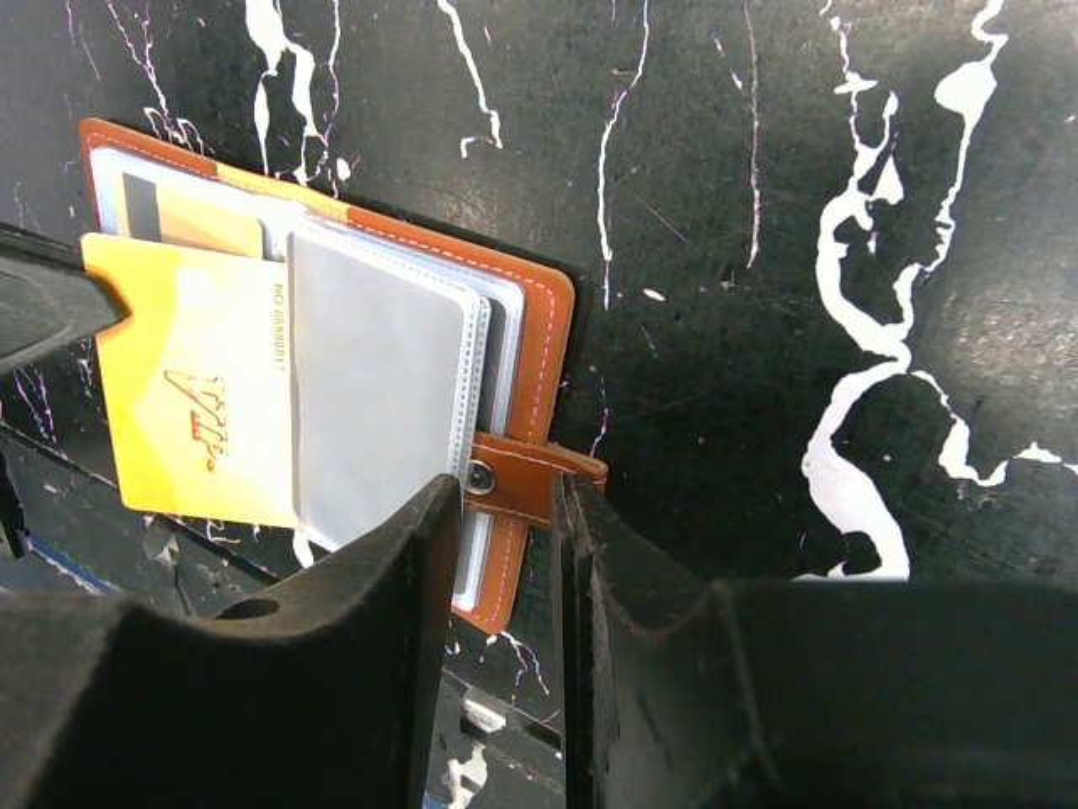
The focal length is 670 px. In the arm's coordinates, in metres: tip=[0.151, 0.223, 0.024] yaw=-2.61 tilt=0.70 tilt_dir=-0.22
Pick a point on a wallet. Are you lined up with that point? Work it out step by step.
Wallet: at (406, 344)
Spot straight below the gripper: (507, 482)
Offset right in the picture ≈ -0.024 m
Offset up in the picture ≈ 0.029 m
Picture right, in the arm's axes = (cos(yaw), sin(yaw)) = (cos(-2.61), sin(-2.61)) = (-0.862, -0.507)
Picture up, in the arm's axes = (-sin(yaw), cos(yaw)) = (0.507, -0.862)
Move = offset right * picture right + offset up * picture up = -0.024 * (-0.862, -0.507) + 0.029 * (0.507, -0.862) = (0.035, -0.013) m
New position = tip + move = (0.151, 0.223) + (0.035, -0.013) = (0.186, 0.210) m
Distance to move = sqrt(0.035^2 + (-0.013)^2) = 0.037 m
Lined up (within 0.02 m)? 0.037 >= 0.02, so no
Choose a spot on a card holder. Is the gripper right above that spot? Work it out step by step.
Card holder: at (522, 462)
Spot straight below the gripper: (507, 482)
Offset right in the picture ≈ 0.003 m
Offset up in the picture ≈ 0.005 m
Picture right, in the arm's axes = (cos(yaw), sin(yaw)) = (cos(-2.61), sin(-2.61)) = (-0.862, -0.507)
Picture up, in the arm's axes = (-sin(yaw), cos(yaw)) = (0.507, -0.862)
Move = offset right * picture right + offset up * picture up = 0.003 * (-0.862, -0.507) + 0.005 * (0.507, -0.862) = (0.000, -0.006) m
New position = tip + move = (0.151, 0.223) + (0.000, -0.006) = (0.151, 0.217) m
Distance to move = sqrt(0.000^2 + (-0.006)^2) = 0.006 m
Lined up (within 0.02 m)? 0.006 < 0.02, so yes
